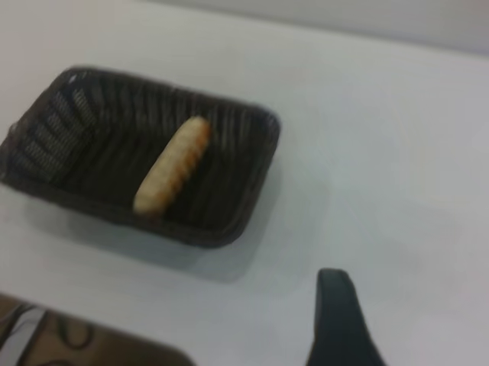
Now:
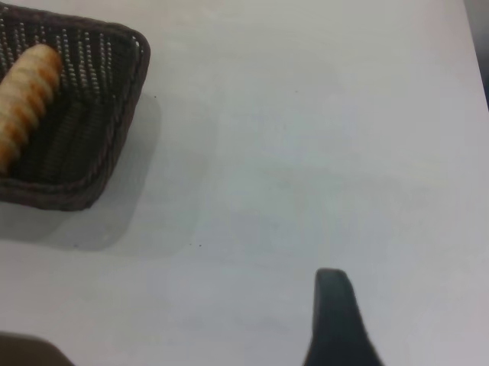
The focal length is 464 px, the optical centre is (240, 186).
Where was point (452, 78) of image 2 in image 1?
out of view
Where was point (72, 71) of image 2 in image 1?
[217, 137]
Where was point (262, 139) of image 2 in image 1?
[369, 202]
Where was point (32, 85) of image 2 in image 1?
[189, 149]
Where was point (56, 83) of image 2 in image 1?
[205, 147]
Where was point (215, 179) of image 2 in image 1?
[325, 234]
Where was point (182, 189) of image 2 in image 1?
[296, 239]
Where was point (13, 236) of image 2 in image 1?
[163, 265]
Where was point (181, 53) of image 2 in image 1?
[303, 122]
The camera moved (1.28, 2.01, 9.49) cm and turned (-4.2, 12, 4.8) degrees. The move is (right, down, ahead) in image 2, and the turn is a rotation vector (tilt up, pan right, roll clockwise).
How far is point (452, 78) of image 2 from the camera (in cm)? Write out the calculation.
Match in image 1: out of view, so can't triangulate
Estimated depth ~ 60.5 cm
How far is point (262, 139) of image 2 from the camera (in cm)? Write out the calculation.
Match in image 1: (369, 202)
Lens distortion: small
With the camera's turn undone = (369, 202) rotated by (4.2, -12, -4.8) degrees = (268, 161)
Shift in y = 161 - 139 = 22 px
Pixels from centre = 161 - 186 = -25 px
Depth = (focal length * move down - pixels from centre * move ahead) / shift = (464 * 2.01 - (-25) * 9.49) / 22 = (932.64 - (-237.25)) / 22 = 1169.89 / 22 = 53.2 cm
